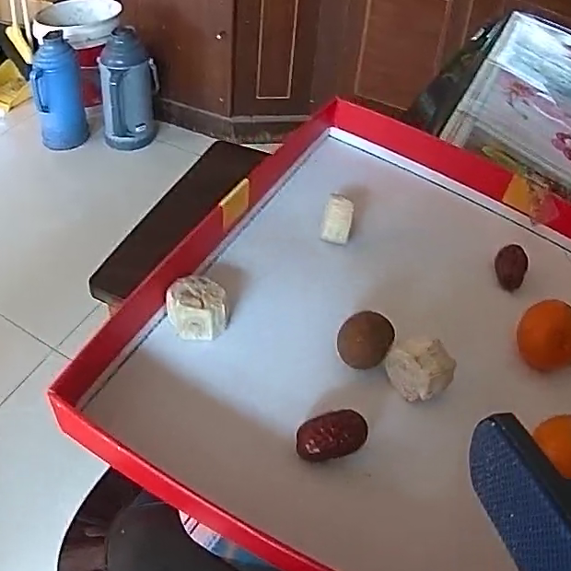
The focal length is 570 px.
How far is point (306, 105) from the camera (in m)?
1.685
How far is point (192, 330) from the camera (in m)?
0.241
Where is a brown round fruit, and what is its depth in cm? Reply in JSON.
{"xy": [366, 335], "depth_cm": 22.8}
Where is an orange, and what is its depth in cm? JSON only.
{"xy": [550, 332], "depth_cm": 22.9}
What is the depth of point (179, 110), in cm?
174.3
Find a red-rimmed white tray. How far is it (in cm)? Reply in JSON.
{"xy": [386, 527], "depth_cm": 19.1}
